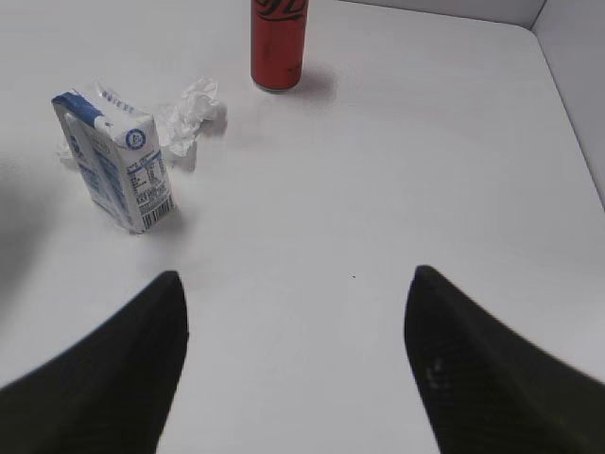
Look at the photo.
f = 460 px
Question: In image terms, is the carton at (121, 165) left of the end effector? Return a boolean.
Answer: True

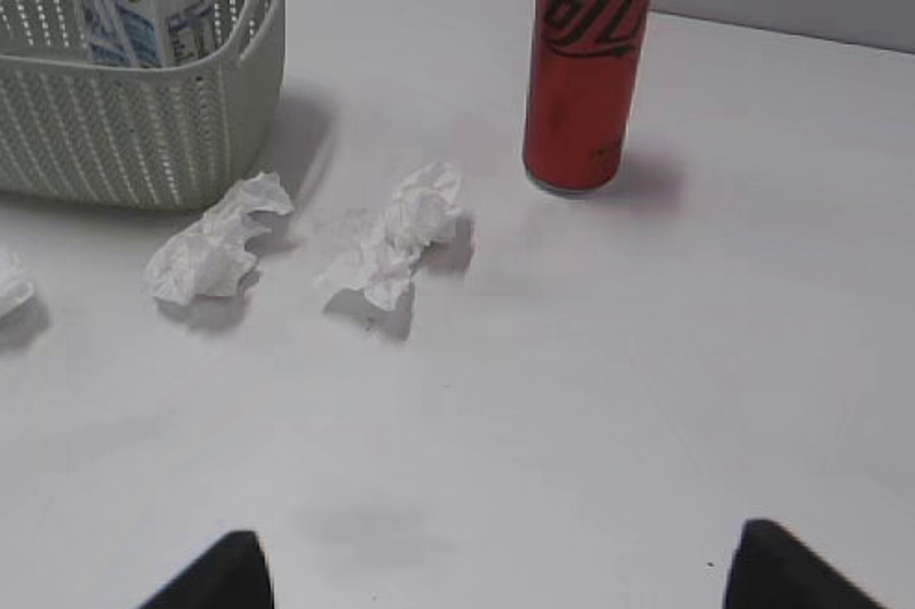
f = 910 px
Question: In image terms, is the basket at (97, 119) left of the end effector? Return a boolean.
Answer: True

